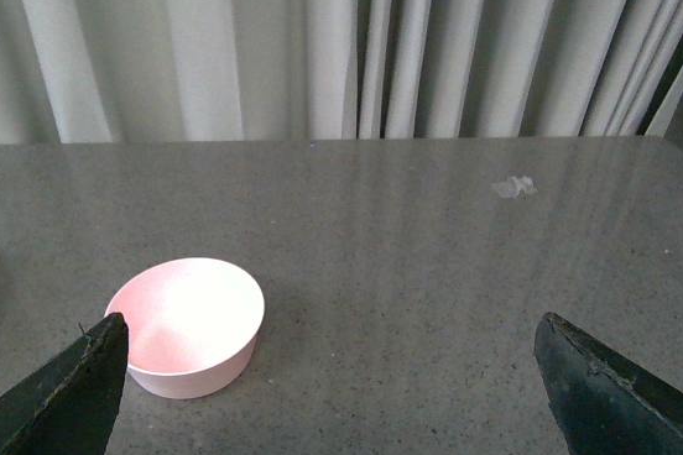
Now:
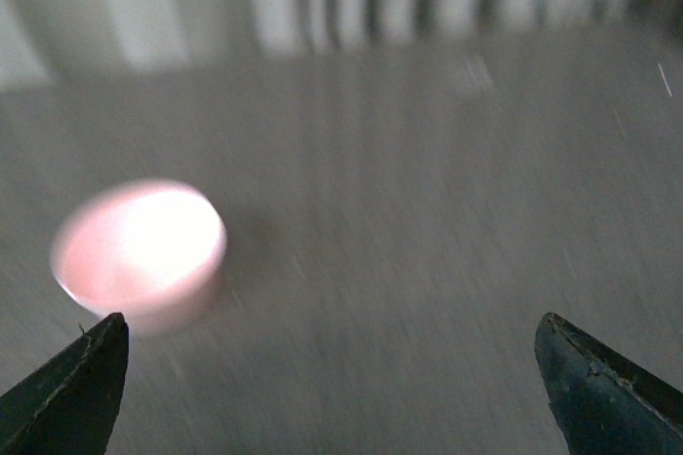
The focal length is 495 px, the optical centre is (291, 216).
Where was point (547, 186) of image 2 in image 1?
[585, 296]
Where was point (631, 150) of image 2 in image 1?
[675, 269]
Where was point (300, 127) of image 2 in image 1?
[342, 211]
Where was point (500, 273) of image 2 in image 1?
[532, 381]
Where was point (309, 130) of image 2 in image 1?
[351, 215]
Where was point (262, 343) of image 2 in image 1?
[286, 422]
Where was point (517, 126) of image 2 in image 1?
[557, 233]
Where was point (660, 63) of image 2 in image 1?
out of view
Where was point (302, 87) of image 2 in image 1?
[347, 173]
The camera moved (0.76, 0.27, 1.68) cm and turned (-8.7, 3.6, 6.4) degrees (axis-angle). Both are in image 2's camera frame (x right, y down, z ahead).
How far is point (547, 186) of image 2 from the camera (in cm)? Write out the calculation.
Same point in image 1: (585, 296)
Lens distortion: small
Without the rotation = (585, 296) rotated by (8.7, -3.6, -6.4) degrees = (545, 189)
Parallax in y = 189 - 186 = 3 px, too small to triangulate
Depth: about 46.0 cm
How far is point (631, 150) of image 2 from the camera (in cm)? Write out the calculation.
Same point in image 1: (675, 269)
Lens distortion: small
Without the rotation = (675, 269) rotated by (8.7, -3.6, -6.4) degrees = (627, 153)
Parallax in x = 627 - 631 = -4 px, too small to triangulate
Depth: about 49.6 cm
